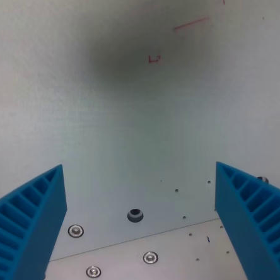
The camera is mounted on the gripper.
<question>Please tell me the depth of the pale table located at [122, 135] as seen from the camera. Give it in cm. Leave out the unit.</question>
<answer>32.7</answer>
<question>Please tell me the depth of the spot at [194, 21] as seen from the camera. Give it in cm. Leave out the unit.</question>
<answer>29.3</answer>
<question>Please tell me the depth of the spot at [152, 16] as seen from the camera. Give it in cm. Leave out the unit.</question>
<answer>29.0</answer>
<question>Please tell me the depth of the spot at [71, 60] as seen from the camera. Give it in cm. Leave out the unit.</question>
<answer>30.1</answer>
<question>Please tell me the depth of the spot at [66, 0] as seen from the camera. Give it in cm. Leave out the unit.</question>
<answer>28.4</answer>
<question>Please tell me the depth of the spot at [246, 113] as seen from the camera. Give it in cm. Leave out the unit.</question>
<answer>32.3</answer>
